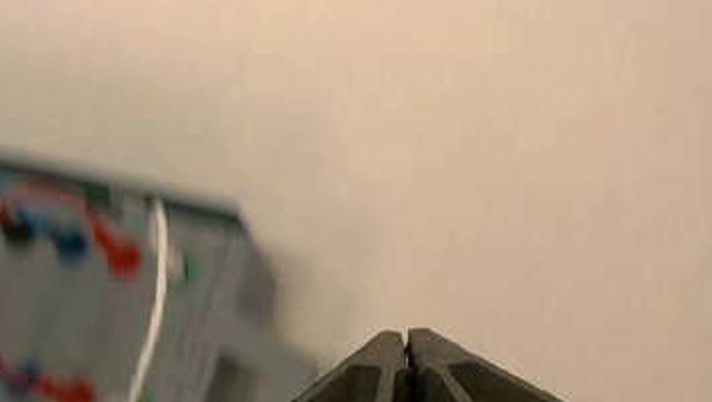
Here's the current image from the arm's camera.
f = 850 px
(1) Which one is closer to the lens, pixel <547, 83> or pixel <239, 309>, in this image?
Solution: Pixel <239, 309>.
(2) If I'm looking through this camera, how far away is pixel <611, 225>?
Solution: 16.5 in.
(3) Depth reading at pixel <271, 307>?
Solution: 16.3 in.
